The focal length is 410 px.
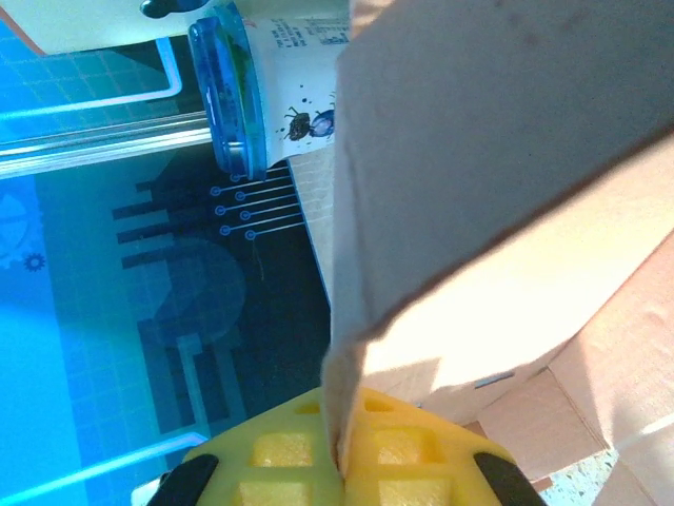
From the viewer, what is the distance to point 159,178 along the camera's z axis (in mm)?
707

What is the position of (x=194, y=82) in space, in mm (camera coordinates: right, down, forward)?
(-228, -276, 648)

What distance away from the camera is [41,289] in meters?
0.632

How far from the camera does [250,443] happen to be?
0.221 feet

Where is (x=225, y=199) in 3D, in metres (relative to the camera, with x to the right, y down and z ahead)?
(-0.197, -0.100, 0.720)

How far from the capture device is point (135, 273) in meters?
0.662

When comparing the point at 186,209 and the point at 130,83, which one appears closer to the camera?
the point at 130,83

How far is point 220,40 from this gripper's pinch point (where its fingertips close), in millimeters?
181

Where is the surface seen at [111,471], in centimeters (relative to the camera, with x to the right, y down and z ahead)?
(-32.9, 31.0, 58.9)

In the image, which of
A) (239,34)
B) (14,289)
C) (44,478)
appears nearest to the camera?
(239,34)

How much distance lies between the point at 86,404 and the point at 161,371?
0.112 meters

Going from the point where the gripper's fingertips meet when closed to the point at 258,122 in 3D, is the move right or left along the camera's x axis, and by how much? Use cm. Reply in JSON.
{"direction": "left", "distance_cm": 4.2}

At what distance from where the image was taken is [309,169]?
1.830 ft

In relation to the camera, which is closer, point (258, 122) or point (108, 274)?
point (258, 122)

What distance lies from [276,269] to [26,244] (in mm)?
394

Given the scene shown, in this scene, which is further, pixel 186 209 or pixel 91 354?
pixel 186 209

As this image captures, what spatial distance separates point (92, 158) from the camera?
2.248 ft

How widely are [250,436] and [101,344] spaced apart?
668 mm

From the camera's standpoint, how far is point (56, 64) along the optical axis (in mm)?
541

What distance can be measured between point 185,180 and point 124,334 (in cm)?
27.3

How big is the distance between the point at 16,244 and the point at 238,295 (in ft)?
1.163

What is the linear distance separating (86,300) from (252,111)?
578 millimetres

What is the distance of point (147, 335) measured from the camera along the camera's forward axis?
2.110 ft

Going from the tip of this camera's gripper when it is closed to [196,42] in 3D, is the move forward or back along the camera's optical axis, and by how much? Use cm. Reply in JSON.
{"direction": "forward", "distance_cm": 11.3}

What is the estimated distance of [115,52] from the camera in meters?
0.550

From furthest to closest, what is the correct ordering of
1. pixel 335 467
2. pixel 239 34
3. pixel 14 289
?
pixel 14 289 → pixel 239 34 → pixel 335 467

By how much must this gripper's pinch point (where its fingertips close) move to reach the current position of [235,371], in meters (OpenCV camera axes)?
(-0.165, 0.147, 0.561)
